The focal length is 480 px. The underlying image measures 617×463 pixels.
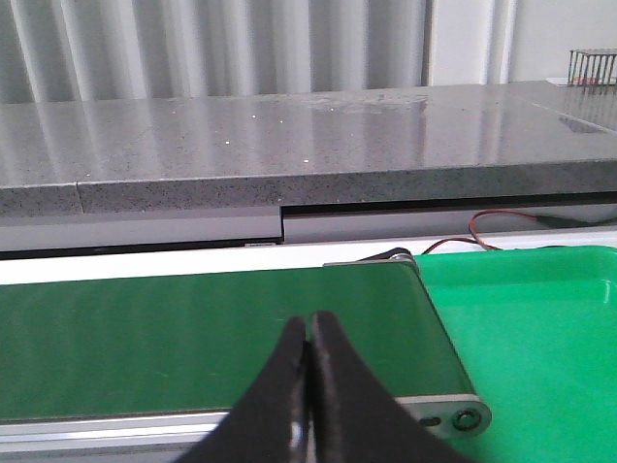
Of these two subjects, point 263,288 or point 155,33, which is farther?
point 155,33

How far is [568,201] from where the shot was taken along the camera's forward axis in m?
0.586

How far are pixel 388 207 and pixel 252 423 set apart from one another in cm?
52.5

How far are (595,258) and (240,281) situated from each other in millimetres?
347

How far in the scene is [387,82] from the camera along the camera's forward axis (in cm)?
105.9

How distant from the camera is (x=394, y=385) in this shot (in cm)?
27.2

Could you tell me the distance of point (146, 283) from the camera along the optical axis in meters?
0.383

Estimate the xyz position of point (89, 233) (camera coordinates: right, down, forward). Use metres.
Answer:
(-0.260, 0.002, 0.570)

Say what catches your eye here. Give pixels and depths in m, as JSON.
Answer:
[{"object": "green tray", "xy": [533, 328], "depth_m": 0.413}, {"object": "belt", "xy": [192, 328], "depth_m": 0.328}]

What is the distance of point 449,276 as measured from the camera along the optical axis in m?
0.473

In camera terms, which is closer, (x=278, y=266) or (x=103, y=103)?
(x=278, y=266)

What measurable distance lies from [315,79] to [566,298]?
2.400 feet

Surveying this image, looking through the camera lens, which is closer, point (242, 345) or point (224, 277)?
point (242, 345)

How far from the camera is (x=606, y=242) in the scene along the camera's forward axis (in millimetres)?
552

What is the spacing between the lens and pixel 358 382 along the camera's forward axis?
8.2 cm

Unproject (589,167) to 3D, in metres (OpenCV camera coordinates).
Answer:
(0.318, -0.073, 0.547)

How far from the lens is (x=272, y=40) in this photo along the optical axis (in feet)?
3.284

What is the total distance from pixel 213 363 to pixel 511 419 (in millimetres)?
202
